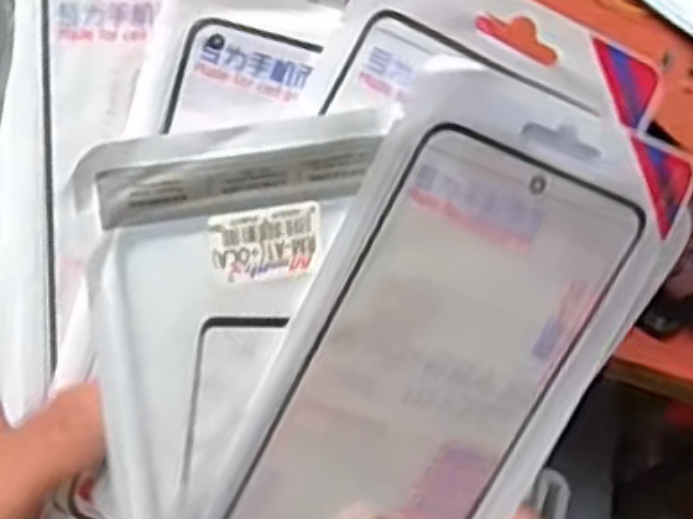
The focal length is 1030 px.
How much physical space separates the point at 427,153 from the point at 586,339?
7.7 cm

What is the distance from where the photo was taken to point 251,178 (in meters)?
0.267

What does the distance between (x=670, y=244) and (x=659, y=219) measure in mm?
10

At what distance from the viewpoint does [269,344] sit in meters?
0.284

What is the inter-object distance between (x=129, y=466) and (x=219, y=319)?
0.050 meters

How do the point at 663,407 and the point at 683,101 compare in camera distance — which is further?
the point at 663,407

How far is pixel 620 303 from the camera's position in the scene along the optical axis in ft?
1.018

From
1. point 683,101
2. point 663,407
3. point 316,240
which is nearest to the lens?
point 316,240

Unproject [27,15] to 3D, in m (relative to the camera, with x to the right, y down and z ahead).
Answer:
(-0.089, -0.068, 0.277)

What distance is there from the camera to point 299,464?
0.984 feet

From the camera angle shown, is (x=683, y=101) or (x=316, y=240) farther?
(x=683, y=101)

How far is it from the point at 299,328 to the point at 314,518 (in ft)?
0.205

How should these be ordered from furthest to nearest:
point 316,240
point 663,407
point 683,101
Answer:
point 663,407 > point 683,101 > point 316,240

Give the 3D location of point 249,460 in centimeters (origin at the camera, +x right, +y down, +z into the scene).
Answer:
(-2.9, 5.7, 29.5)

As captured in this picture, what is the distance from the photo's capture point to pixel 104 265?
0.263 meters

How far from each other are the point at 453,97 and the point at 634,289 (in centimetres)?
8.2

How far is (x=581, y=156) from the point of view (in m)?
0.290

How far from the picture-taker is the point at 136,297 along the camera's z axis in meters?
0.268

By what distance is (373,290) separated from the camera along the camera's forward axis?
28.7cm

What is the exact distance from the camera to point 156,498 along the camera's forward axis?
0.291 m

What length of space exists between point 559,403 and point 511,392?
17 mm

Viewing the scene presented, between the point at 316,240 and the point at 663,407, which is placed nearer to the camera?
the point at 316,240

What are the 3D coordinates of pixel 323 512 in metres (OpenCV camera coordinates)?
(-0.008, 0.074, 0.309)
